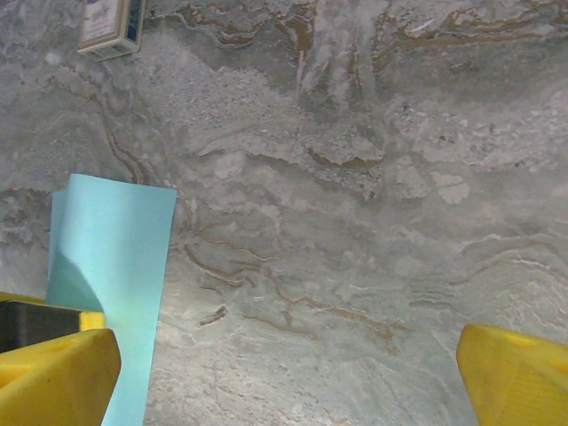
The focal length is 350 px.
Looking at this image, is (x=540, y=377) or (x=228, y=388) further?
(x=228, y=388)

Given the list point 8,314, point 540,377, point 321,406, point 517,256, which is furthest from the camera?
point 8,314

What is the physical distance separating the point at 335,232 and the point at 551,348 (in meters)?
0.105

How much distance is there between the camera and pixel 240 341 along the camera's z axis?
0.648 ft

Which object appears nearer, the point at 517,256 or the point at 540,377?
the point at 540,377

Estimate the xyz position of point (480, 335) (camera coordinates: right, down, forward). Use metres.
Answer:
(0.048, 0.030, 0.084)

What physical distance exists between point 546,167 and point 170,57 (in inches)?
9.39

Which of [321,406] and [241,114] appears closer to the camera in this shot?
[321,406]

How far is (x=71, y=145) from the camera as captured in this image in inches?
12.37

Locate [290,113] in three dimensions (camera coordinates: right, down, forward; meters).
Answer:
(0.003, -0.056, 0.192)

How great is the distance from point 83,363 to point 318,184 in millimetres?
129

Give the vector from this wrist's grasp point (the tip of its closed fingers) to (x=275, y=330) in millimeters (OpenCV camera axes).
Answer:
(-6, 28, 93)

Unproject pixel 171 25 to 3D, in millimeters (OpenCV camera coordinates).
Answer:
(-84, -139, 253)

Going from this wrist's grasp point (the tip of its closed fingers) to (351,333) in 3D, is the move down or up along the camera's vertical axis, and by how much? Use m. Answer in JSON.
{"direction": "down", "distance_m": 0.021}

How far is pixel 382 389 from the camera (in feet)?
0.507

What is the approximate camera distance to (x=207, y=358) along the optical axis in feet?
0.687

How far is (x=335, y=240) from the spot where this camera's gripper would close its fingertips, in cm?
8.5

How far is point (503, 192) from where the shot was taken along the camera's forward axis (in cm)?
13.6

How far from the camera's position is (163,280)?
234mm

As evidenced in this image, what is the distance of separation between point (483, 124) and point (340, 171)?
65mm

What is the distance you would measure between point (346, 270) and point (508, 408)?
3.78 inches

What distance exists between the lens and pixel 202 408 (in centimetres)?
20.8

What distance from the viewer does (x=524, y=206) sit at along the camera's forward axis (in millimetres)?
132

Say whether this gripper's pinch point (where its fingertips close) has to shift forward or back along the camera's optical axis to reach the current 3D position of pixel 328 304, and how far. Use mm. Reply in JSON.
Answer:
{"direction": "forward", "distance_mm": 78}

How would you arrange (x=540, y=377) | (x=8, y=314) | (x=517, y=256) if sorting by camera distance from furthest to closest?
(x=8, y=314) > (x=517, y=256) > (x=540, y=377)

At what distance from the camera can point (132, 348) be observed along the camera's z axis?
9.60 inches

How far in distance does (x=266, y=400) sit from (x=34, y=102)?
1.244 feet
